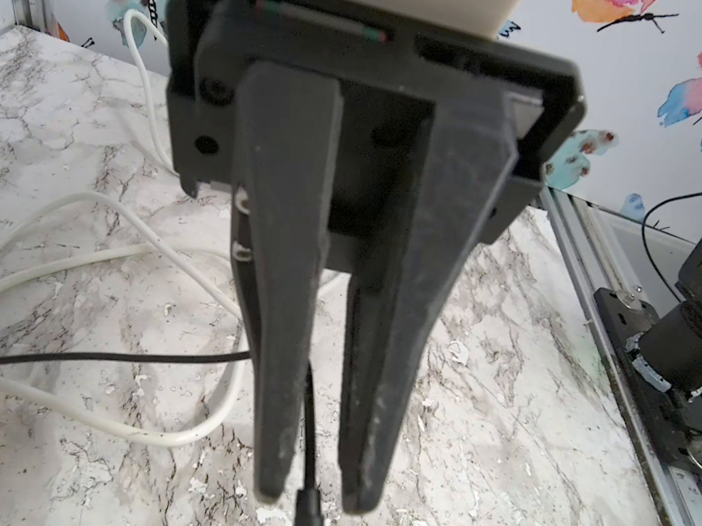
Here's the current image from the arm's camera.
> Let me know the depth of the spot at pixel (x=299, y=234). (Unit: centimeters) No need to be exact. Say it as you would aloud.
eight centimetres
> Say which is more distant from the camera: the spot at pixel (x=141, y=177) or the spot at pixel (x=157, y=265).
the spot at pixel (x=141, y=177)
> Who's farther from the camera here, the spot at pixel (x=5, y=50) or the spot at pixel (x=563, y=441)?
the spot at pixel (x=5, y=50)
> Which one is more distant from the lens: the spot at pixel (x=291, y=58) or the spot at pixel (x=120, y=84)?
the spot at pixel (x=120, y=84)
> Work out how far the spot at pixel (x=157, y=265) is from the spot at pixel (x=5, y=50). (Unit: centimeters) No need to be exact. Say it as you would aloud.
thirty-six centimetres
